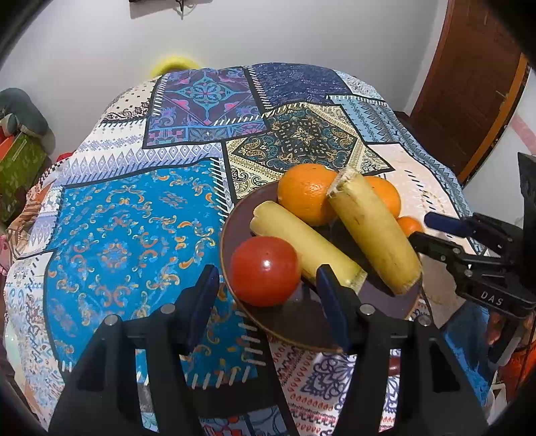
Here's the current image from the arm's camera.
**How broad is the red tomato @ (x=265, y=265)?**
roughly 4.6 centimeters

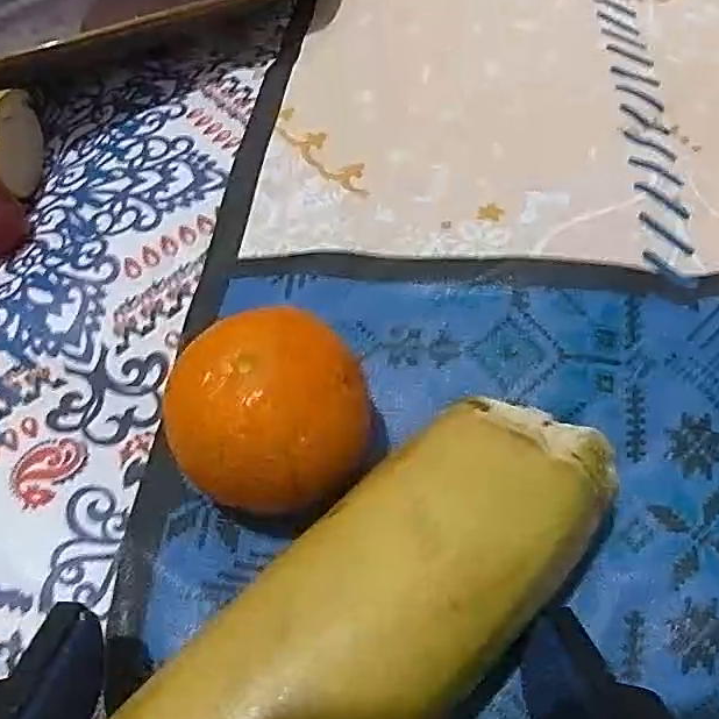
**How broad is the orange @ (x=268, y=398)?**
roughly 3.6 centimeters

